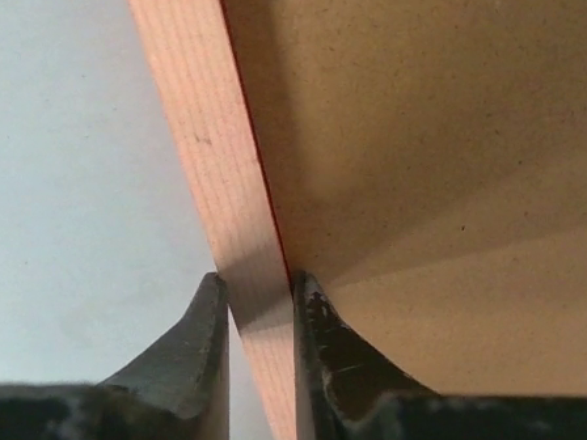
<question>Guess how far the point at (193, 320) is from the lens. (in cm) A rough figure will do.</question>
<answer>The depth is 11 centimetres.</answer>
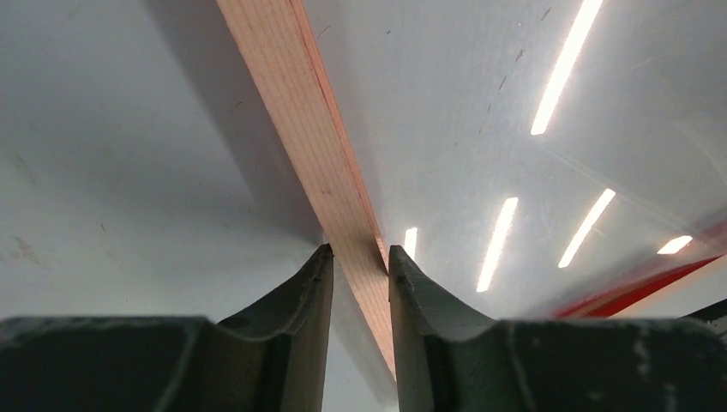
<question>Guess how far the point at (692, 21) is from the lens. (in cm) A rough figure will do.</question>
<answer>The depth is 16 centimetres.</answer>
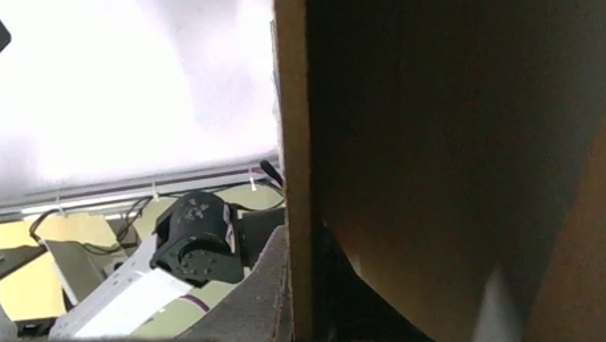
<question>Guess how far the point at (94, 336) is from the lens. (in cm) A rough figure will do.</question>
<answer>The depth is 63 centimetres.</answer>
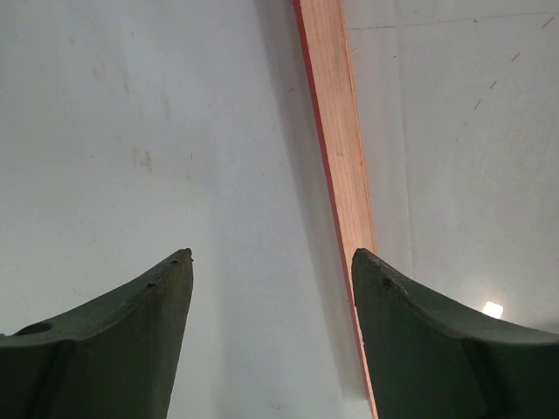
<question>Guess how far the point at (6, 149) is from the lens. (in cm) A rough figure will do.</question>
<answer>The depth is 18 centimetres.</answer>
